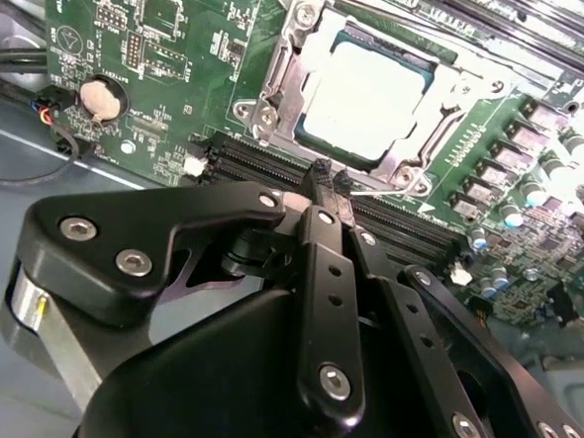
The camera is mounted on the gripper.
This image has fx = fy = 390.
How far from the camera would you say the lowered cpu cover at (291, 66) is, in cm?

I'd say 16.2 cm.

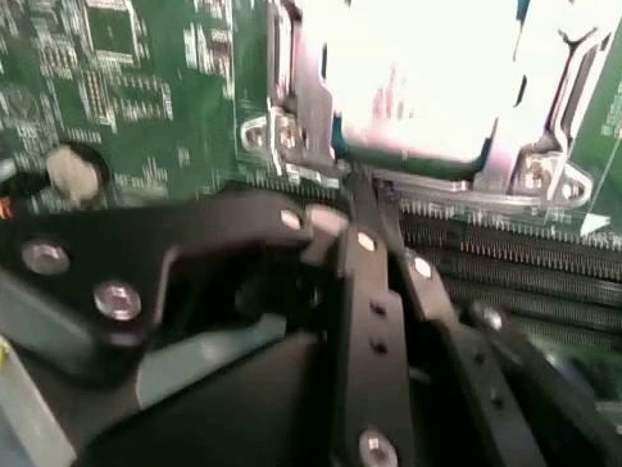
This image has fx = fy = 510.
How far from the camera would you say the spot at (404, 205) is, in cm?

I'd say 15.6 cm.

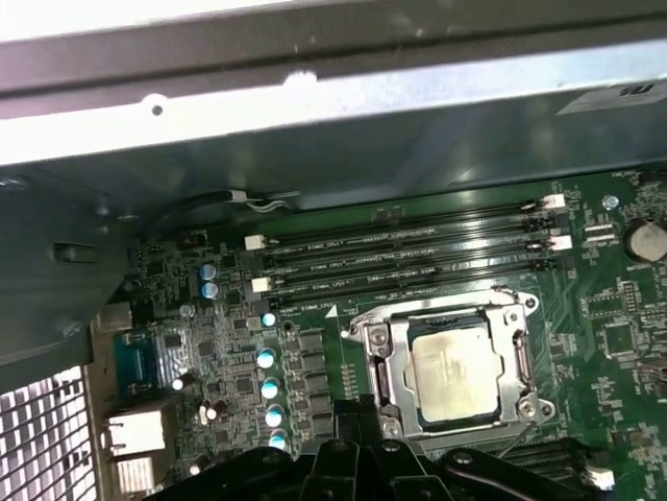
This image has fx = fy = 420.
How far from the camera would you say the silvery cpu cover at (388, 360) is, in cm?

I'd say 20.6 cm.

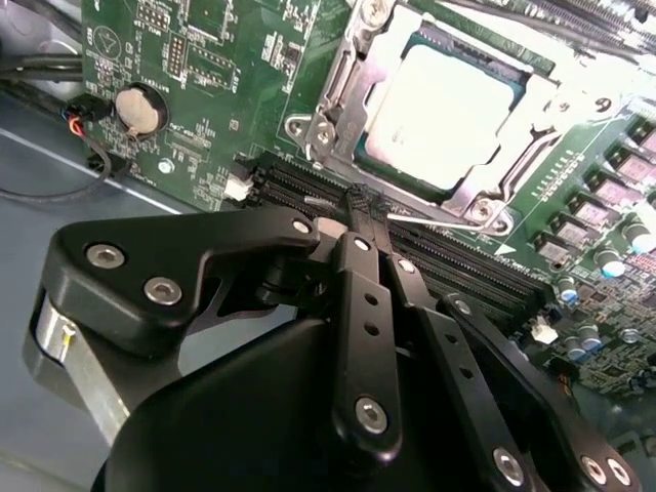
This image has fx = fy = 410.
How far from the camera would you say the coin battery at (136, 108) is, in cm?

I'd say 17.2 cm.

